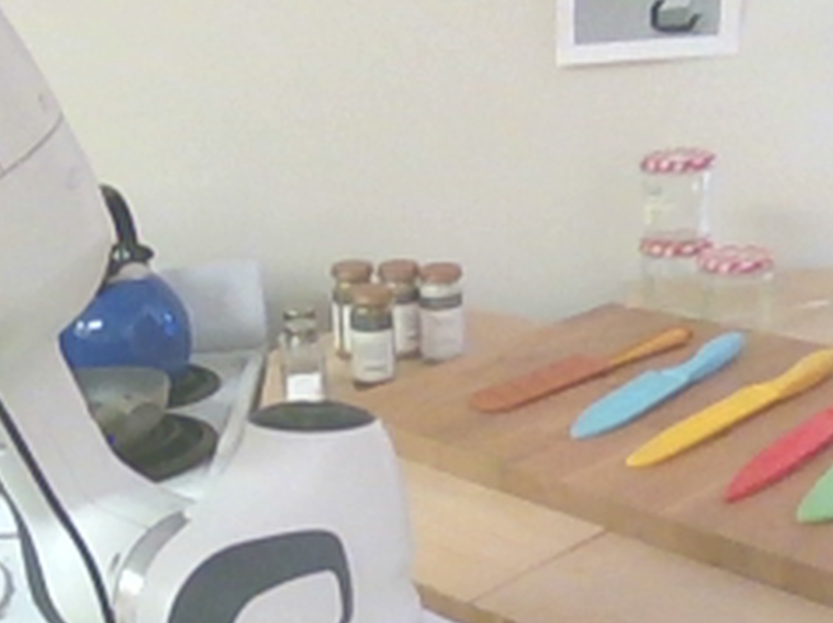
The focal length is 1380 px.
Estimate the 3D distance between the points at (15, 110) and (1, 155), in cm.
1.9
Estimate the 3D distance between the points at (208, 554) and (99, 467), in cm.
11.2
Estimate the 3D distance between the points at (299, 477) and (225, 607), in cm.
8.3
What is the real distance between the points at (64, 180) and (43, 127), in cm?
2.2
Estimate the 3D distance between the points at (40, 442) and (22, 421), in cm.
1.7
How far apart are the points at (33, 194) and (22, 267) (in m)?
0.030
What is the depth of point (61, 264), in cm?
56.4
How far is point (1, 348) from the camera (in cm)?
58.5
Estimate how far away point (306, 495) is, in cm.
70.5
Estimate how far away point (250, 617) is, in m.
0.671
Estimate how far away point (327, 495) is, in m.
0.711
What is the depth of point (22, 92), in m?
0.538
